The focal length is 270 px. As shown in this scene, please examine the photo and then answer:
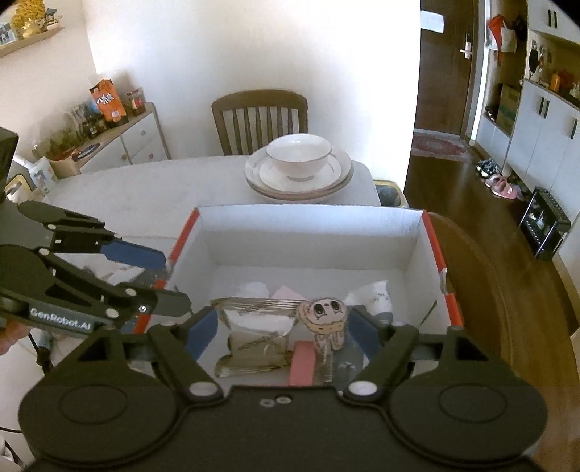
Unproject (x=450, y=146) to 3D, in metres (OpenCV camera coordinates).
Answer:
(1.683, -1.018, 2.211)

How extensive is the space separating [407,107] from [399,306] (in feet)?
3.486

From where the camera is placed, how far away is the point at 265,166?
1.652 ft

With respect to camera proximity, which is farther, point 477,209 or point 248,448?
point 477,209

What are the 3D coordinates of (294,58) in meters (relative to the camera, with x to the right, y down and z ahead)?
(0.045, -0.800, 0.940)

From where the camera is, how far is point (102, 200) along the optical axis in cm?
58.8

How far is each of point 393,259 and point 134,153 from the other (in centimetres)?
122.2

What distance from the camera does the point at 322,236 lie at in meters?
0.328

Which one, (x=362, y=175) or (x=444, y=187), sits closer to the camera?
(x=362, y=175)

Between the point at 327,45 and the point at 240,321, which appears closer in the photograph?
the point at 240,321

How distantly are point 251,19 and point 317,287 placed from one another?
3.692 feet

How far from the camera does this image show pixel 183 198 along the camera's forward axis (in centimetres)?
53.5

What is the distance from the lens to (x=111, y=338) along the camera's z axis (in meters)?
0.070

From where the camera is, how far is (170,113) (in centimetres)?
119.3

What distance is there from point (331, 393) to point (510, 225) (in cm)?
209.7

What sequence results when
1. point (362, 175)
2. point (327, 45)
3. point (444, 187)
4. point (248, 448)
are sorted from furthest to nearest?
1. point (444, 187)
2. point (327, 45)
3. point (362, 175)
4. point (248, 448)

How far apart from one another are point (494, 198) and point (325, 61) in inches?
66.28

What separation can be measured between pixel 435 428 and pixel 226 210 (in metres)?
0.307

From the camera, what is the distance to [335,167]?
1.579 feet

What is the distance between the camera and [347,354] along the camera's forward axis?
0.805 feet

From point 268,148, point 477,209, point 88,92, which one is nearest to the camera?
point 268,148

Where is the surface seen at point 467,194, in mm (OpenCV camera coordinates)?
(1404, -408, 1688)

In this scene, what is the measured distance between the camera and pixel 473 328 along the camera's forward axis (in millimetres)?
276
